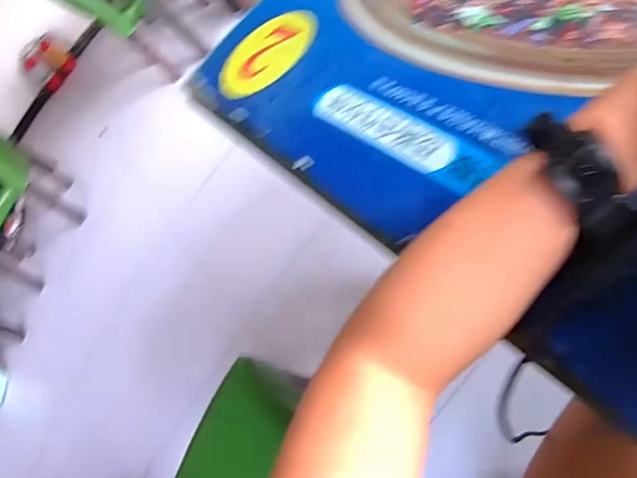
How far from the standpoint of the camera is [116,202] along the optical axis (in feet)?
6.869

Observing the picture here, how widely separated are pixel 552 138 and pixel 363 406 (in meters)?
0.167

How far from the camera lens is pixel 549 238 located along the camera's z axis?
0.778ft

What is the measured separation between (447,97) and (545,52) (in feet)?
0.283

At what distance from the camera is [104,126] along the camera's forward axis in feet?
7.961

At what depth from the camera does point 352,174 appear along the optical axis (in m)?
0.407

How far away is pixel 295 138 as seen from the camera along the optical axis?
462 mm

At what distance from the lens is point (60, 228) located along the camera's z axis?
7.885 feet

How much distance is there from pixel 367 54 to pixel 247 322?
1.283 meters

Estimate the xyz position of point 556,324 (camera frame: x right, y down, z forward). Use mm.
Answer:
(133, 47, 262)

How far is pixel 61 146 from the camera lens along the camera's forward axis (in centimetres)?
268.5

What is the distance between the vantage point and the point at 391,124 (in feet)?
1.323

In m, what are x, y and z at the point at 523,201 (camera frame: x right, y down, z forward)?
(0.101, -0.020, 0.241)

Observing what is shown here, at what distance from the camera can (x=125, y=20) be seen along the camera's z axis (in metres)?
1.992

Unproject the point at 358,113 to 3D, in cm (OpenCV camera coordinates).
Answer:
(3.1, -10.7, 42.7)
